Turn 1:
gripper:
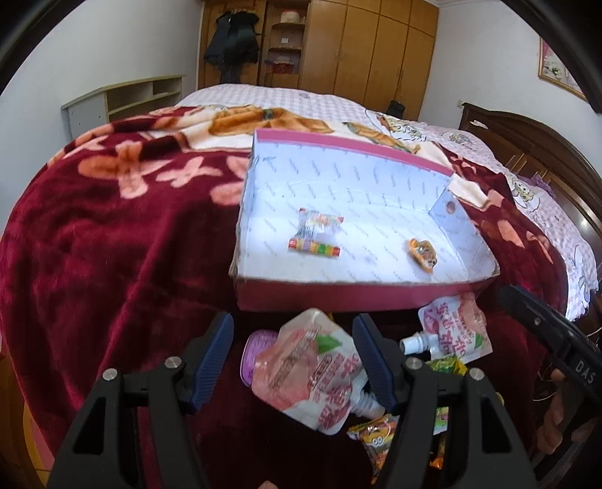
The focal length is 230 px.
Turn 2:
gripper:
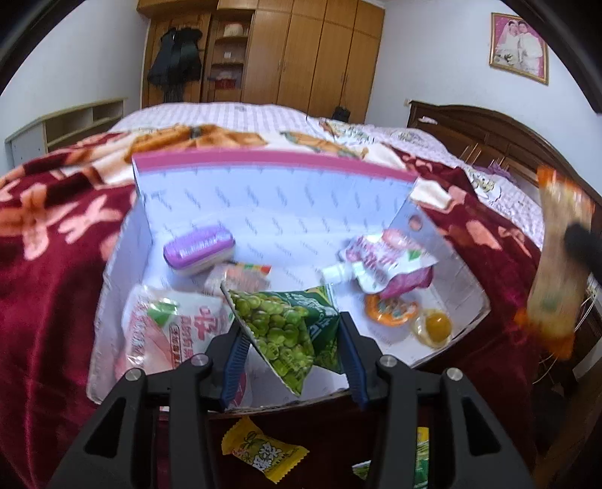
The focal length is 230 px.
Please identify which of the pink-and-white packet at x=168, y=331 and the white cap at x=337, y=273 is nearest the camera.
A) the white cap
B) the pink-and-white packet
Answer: B) the pink-and-white packet
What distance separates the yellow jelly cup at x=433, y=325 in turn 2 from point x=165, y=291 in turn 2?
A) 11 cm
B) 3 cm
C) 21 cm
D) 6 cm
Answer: C) 21 cm
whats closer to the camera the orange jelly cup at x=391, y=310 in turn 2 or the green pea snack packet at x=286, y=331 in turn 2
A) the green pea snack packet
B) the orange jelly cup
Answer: A) the green pea snack packet
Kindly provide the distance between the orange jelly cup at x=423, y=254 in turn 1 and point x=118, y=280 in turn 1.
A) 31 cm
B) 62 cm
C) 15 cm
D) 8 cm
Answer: A) 31 cm
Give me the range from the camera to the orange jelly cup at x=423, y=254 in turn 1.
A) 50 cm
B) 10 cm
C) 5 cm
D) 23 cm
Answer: D) 23 cm
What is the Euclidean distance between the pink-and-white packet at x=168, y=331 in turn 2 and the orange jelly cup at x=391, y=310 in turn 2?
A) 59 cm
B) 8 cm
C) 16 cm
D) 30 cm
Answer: C) 16 cm
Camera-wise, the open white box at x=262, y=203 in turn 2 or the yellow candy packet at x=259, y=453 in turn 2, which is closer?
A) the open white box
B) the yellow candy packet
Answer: B) the yellow candy packet
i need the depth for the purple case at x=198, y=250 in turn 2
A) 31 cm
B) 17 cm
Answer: B) 17 cm
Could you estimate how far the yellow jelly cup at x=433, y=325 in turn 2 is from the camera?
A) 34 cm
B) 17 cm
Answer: B) 17 cm
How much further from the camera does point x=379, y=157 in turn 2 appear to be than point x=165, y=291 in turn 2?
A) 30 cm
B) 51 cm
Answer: B) 51 cm
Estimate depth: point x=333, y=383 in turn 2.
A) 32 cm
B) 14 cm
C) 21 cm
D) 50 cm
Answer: B) 14 cm
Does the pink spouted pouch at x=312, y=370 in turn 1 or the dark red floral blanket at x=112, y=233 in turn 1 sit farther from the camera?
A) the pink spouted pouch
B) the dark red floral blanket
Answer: B) the dark red floral blanket
